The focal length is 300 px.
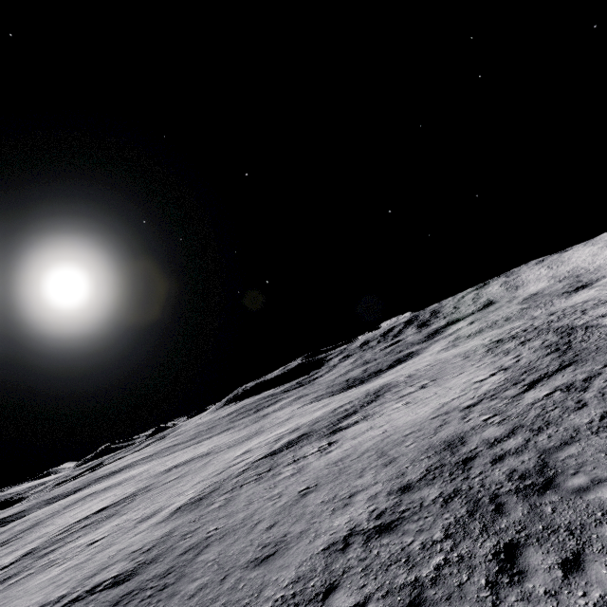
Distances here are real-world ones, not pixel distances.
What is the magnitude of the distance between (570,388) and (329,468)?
10728 mm

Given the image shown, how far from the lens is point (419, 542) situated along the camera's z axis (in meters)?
7.39

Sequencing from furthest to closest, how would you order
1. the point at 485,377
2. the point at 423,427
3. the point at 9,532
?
the point at 9,532 → the point at 485,377 → the point at 423,427

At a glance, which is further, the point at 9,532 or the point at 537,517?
the point at 9,532

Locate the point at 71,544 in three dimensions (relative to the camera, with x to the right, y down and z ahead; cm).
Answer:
(-1658, 1726, 2170)

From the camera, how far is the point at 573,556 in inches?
216

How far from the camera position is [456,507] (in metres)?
7.99

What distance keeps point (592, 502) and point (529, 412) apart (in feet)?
18.7

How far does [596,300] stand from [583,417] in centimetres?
3472

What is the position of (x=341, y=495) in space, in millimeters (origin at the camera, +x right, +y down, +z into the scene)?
(1436, 7178, 11344)

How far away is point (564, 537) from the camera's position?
591 cm

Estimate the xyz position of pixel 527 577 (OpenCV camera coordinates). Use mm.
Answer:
(4056, 4948, 5488)

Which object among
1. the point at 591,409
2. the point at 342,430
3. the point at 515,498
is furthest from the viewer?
the point at 342,430

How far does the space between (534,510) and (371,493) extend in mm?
5083

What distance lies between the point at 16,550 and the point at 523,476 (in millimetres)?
42577

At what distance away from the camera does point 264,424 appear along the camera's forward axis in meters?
45.0

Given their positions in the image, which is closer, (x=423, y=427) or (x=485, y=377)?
(x=423, y=427)

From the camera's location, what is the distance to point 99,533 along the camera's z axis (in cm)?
2158

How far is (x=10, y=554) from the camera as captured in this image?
27.7 meters

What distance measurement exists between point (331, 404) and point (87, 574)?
83.9ft

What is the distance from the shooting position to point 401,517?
28.1 feet

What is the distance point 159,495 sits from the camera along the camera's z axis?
2536 cm

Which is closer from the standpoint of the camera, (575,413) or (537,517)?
(537,517)
